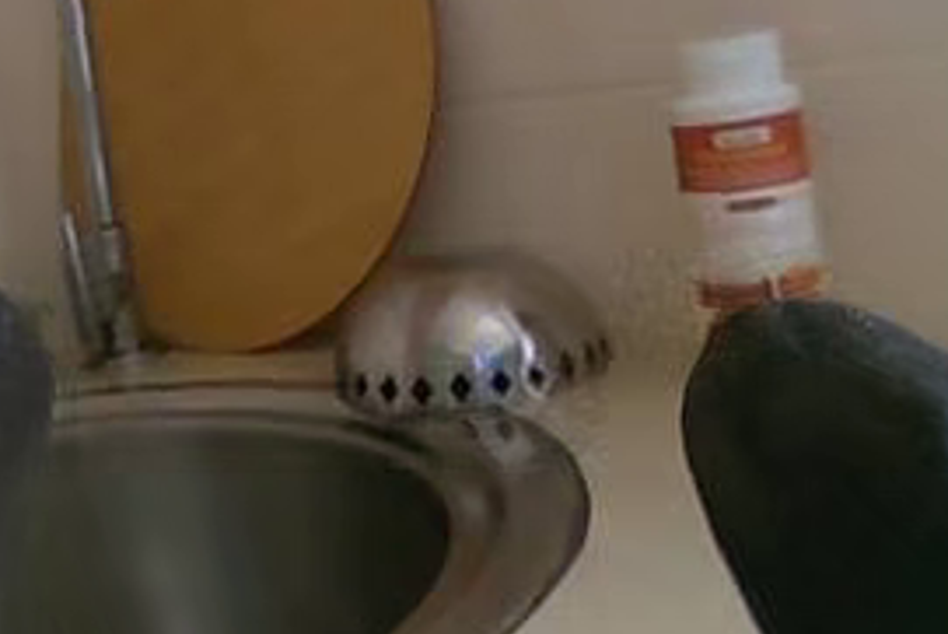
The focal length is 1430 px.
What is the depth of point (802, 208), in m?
0.528
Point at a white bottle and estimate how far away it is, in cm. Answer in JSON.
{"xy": [746, 169], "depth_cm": 52.9}
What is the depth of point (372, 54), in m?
0.748
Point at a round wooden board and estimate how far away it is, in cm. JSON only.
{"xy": [257, 89], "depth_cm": 80.0}
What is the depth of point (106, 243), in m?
0.819
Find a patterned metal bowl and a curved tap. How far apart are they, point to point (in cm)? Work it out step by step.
Patterned metal bowl: pixel (463, 341), depth ≈ 58.7 cm
Curved tap: pixel (75, 33), depth ≈ 80.9 cm
Difference in the image plane ≈ 24.4 cm
Depth difference = 80.9 - 58.7 = 22.2 cm
Total distance = √(difference in the image plane² + depth difference²) = √(24.4² + 22.2²) = 33.0 cm
